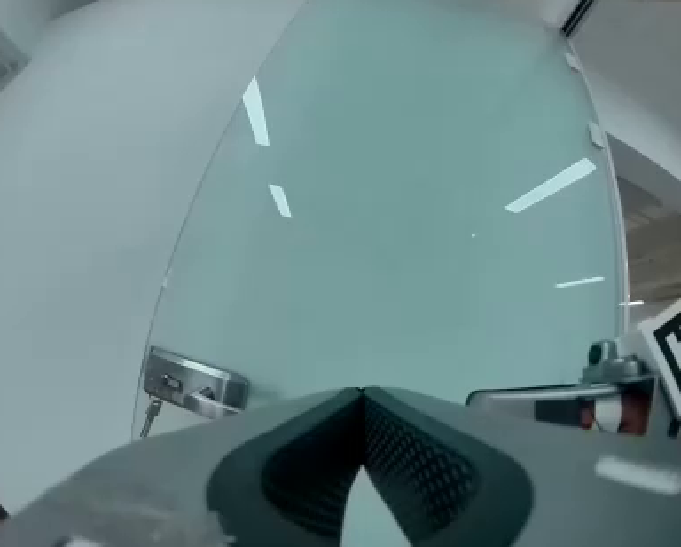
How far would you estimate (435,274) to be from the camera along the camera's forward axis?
42.7cm

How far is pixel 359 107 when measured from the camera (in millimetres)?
469

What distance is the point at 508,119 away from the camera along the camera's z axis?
49.2 cm

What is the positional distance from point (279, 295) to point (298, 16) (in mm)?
692

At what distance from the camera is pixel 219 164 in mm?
434

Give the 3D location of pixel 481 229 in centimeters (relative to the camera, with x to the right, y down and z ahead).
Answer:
(25.4, -7.5, 44.4)

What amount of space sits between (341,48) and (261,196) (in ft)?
1.352

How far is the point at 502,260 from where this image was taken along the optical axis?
17.26 inches

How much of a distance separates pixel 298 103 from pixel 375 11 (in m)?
0.416

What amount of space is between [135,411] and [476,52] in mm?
1084

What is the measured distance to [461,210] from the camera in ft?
1.469

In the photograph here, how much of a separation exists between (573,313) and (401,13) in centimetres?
85.9

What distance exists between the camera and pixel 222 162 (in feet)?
1.427

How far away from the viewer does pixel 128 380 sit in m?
0.371

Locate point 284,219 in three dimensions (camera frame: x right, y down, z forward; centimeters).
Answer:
(-9.2, -8.8, 42.6)

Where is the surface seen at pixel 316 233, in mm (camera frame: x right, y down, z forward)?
(-39, -64, 426)

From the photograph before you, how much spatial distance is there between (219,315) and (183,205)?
0.663 ft

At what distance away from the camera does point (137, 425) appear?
36.0 cm
